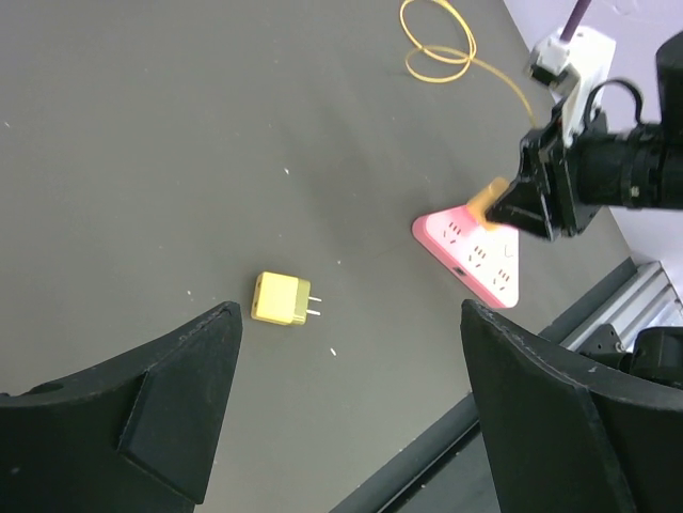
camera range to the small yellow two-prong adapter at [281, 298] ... 36 cm.
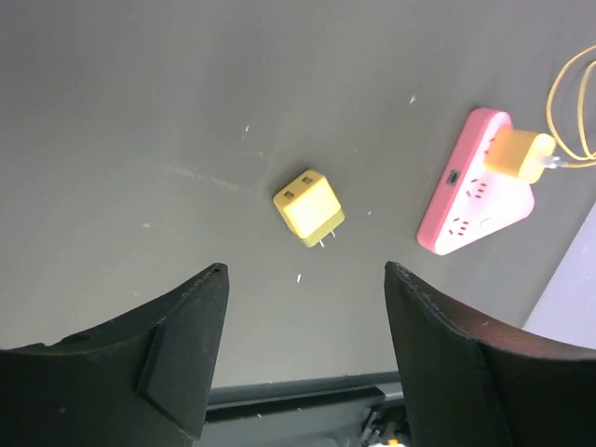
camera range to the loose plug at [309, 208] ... 27 cm.
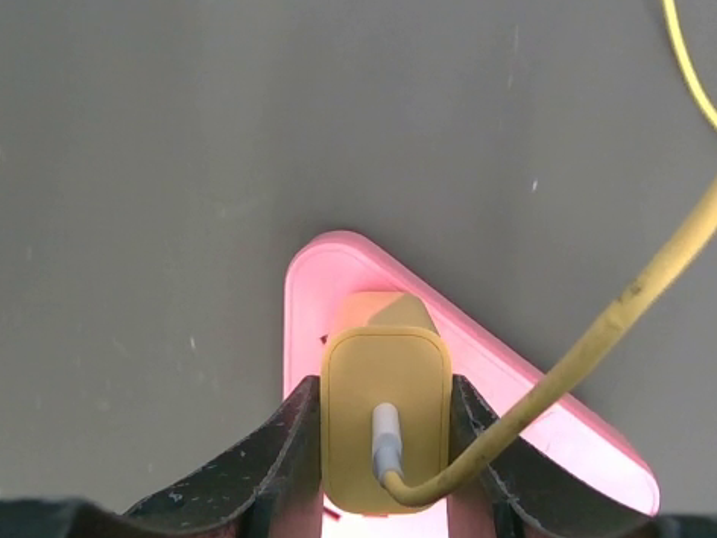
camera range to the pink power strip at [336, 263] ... 17 cm.
